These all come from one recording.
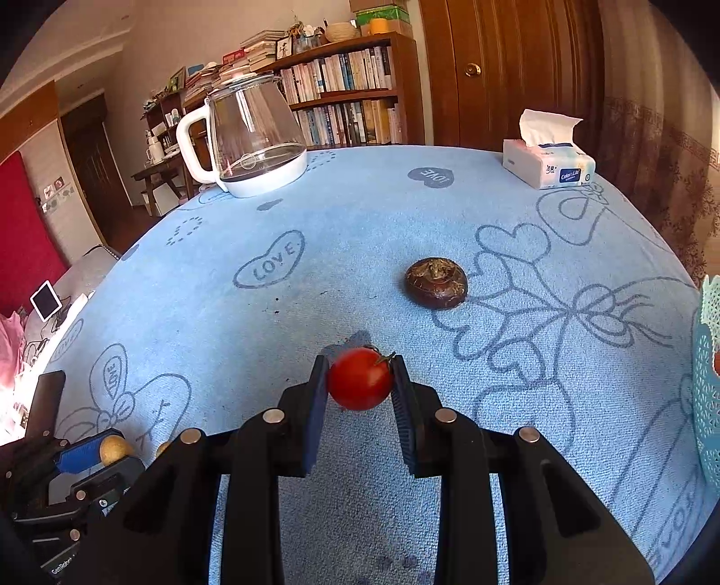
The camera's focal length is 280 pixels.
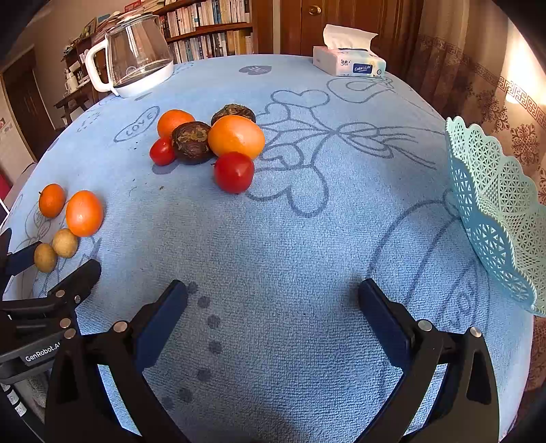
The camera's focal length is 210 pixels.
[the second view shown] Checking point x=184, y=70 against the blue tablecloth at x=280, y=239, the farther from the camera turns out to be point x=184, y=70.
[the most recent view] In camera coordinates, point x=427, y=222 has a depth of 5.1 inches.
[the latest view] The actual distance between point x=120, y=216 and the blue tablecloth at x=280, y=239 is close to 5.1 inches.
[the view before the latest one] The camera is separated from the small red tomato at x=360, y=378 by 4.3 inches.
